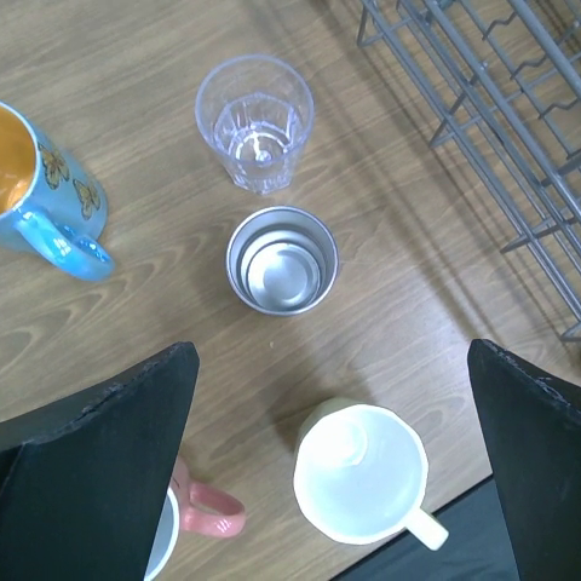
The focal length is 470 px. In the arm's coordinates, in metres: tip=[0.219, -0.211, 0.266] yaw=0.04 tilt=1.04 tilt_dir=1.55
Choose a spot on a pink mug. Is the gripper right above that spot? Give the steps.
Pink mug: pixel (195, 516)
Spot straight below the gripper: (305, 355)
Offset right in the image ≈ -0.072 m
Offset up in the image ≈ -0.103 m
Image right, in the arm's axes = (cos(yaw), sin(yaw)) = (cos(0.04), sin(0.04)) = (0.999, 0.040)
Image up, in the arm's axes = (-sin(yaw), cos(yaw)) = (-0.040, 0.999)
Move = offset right · image right + offset up · image up = -0.072 · (0.999, 0.040) + (-0.103) · (-0.040, 0.999) = (-0.068, -0.106) m
Goal = tip + move = (0.219, -0.211) + (-0.068, -0.106) = (0.151, -0.317) m
Distance to move = √((-0.068)² + (-0.106)²) = 0.126 m
Lined up (within 0.02 m)? 0.126 ≥ 0.02, so no
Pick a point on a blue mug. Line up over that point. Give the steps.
Blue mug: pixel (5, 180)
Spot straight below the gripper: (305, 355)
Offset right in the image ≈ -0.235 m
Offset up in the image ≈ 0.135 m
Image right, in the arm's axes = (cos(yaw), sin(yaw)) = (cos(0.04), sin(0.04)) = (0.999, 0.040)
Image up, in the arm's axes = (-sin(yaw), cos(yaw)) = (-0.040, 0.999)
Move = offset right · image right + offset up · image up = -0.235 · (0.999, 0.040) + 0.135 · (-0.040, 0.999) = (-0.240, 0.125) m
Goal = tip + move = (0.219, -0.211) + (-0.240, 0.125) = (-0.021, -0.086) m
Distance to move = √((-0.240)² + 0.125²) = 0.271 m
Lined up before moving (within 0.02 m)? 0.271 ≥ 0.02, so no
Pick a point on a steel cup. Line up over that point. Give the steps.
Steel cup: pixel (283, 259)
Spot straight below the gripper: (305, 355)
Offset right in the image ≈ -0.019 m
Offset up in the image ≈ 0.082 m
Image right, in the arm's axes = (cos(yaw), sin(yaw)) = (cos(0.04), sin(0.04)) = (0.999, 0.040)
Image up, in the arm's axes = (-sin(yaw), cos(yaw)) = (-0.040, 0.999)
Move = offset right · image right + offset up · image up = -0.019 · (0.999, 0.040) + 0.082 · (-0.040, 0.999) = (-0.022, 0.081) m
Goal = tip + move = (0.219, -0.211) + (-0.022, 0.081) = (0.197, -0.130) m
Distance to move = √((-0.022)² + 0.081²) = 0.084 m
Lined up before moving (within 0.02 m)? 0.084 ≥ 0.02, so no
